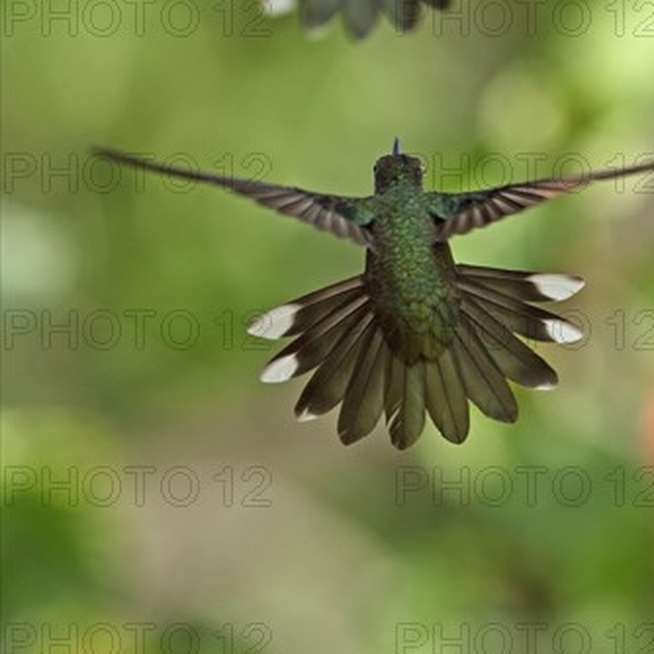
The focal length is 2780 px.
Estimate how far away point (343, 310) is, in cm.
56.7
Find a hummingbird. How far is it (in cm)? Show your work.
Pixel: (414, 298)
Edge pixels: (96, 151), (578, 333)
Size in the image = √((578 - 96)² + (333 - 151)²) = 515 px
True size ≈ 10.3 cm
Distance = focal length · true size / size in the image = 2780 · 10.3 / 515 = 55.6 cm
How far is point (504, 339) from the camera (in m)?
0.546
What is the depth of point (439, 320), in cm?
56.9
